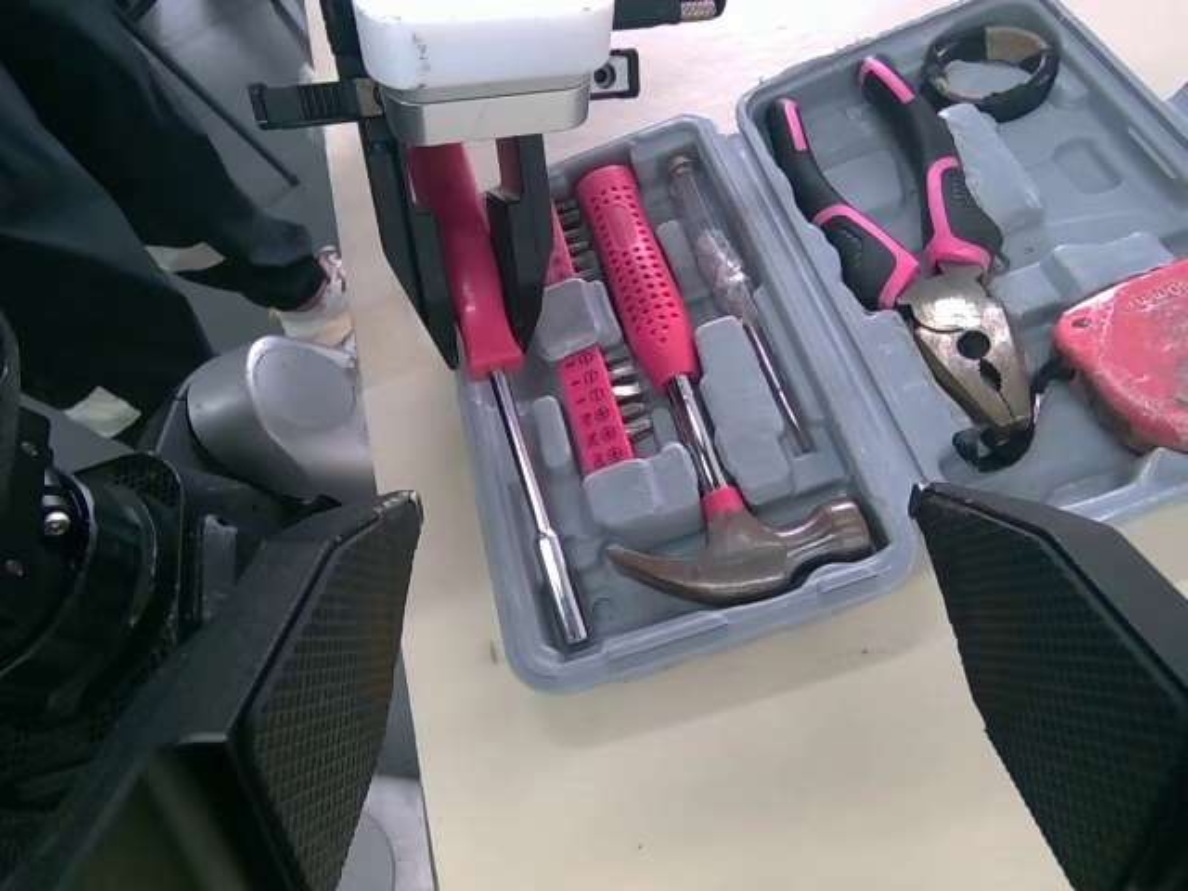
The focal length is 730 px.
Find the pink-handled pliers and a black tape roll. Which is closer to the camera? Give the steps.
Pink-handled pliers: pixel (971, 348), depth ≈ 21.5 cm
Black tape roll: pixel (1005, 45), depth ≈ 26.8 cm
Comparison: 21.5 < 26.8
Answer: pink-handled pliers
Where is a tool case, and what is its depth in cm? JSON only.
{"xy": [1090, 205], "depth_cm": 23.2}
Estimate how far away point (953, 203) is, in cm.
23.3
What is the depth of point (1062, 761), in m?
0.069
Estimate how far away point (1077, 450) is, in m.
0.201
